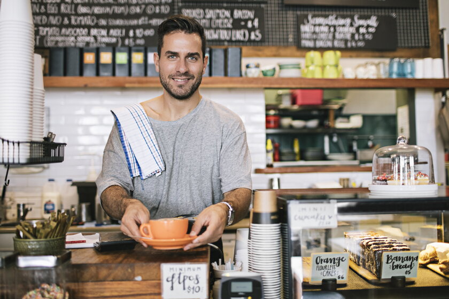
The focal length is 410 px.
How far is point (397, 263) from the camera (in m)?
1.439
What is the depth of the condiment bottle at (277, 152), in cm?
510.2
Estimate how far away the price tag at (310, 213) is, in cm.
115.1
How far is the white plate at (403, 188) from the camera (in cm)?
130.4
